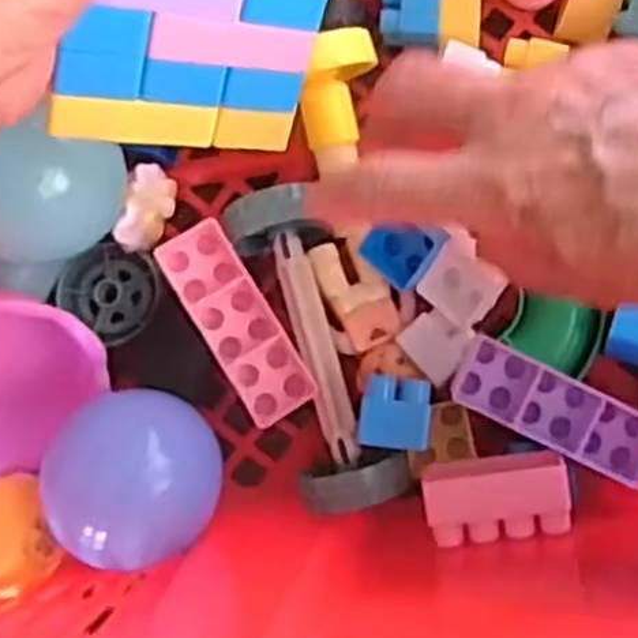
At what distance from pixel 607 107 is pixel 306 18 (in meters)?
0.090

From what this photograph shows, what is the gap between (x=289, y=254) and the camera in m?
0.352

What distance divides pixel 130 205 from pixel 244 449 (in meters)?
0.099

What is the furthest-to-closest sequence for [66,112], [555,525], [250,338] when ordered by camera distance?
[250,338] > [555,525] > [66,112]

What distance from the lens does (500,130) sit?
0.832ft

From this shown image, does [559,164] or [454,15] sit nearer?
[559,164]

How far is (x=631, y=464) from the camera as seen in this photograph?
335 mm

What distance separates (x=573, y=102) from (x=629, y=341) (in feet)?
0.378

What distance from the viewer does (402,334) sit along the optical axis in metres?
0.349

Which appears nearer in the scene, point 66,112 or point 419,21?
point 66,112

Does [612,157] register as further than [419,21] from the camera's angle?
No

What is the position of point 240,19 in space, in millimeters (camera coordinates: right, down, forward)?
(-22, -85, 270)

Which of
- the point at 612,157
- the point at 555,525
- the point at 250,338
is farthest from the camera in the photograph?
the point at 250,338

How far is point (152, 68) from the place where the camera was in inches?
10.86

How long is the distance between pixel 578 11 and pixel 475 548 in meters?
0.200

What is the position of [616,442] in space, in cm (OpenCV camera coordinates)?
(10.5, 4.3, 33.6)

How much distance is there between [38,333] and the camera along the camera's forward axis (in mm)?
364

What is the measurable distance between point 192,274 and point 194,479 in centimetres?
7.0

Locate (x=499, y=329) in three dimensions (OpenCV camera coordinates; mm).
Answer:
(67, 3, 354)

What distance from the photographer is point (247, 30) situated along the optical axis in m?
0.273

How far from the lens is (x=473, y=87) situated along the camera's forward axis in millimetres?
261

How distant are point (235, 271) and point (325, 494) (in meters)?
0.083

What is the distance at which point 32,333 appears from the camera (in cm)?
36.2
